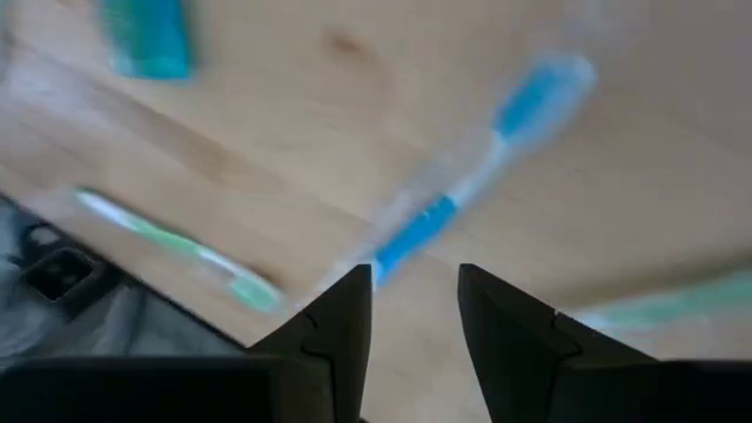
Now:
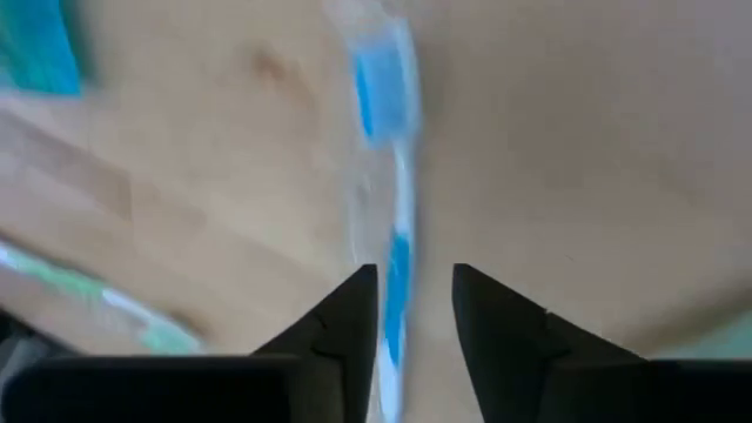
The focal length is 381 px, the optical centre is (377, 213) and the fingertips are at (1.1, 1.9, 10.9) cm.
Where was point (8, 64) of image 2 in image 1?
[130, 51]
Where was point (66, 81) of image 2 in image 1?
[177, 68]
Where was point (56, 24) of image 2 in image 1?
[169, 20]
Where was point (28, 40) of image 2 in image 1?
[145, 33]
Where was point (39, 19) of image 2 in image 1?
[154, 16]
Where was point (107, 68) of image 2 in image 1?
[208, 55]
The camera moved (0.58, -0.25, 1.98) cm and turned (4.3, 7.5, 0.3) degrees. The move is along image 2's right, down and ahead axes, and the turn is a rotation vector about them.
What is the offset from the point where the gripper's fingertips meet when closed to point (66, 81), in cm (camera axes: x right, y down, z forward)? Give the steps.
Same point in image 1: (177, 68)
Lens distortion: small
Without the rotation = (177, 68) rotated by (-4.3, -7.5, -0.3) degrees = (114, 91)
Shift in x = 114 - 66 = 48 px
Pixels from centre = 114 - 377 = -263 px
Depth = (focal length * move right - pixels from centre * move ahead) / shift = (381 * 0.58 - (-263) * 1.98) / 48 = (220.98 - (-520.74)) / 48 = 741.72 / 48 = 15.5 cm
Right of the camera: about -12.8 cm
Down from the camera: about -5.4 cm
Offset = (right, down, depth) - fingertips = (-12.8, -5.4, 15.5) - (1.1, 1.9, 10.9) = (-13.9, -7.3, 4.6) cm
Between the fingers? no
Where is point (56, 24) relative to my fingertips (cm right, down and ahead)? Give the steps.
Same point in image 1: (169, 20)
Lens distortion: small
Without the rotation = (169, 20) rotated by (-4.3, -7.5, -0.3) degrees = (107, 42)
Shift in x = 107 - 56 = 51 px
Pixels from centre = 107 - 377 = -270 px
Depth = (focal length * move right - pixels from centre * move ahead) / shift = (381 * 0.58 - (-270) * 1.98) / 51 = (220.98 - (-534.6)) / 51 = 755.58 / 51 = 14.8 cm
Right of the camera = (x - centre x) * depth / focal length = (56 - 377) * 14.8 / 381 = -12.5 cm
Down from the camera = (y - centre y) * depth / focal length = (24 - 213) * 14.8 / 381 = -7.3 cm
Offset = (right, down, depth) - fingertips = (-12.5, -7.3, 14.8) - (1.1, 1.9, 10.9) = (-13.6, -9.2, 3.9) cm
Between the fingers? no
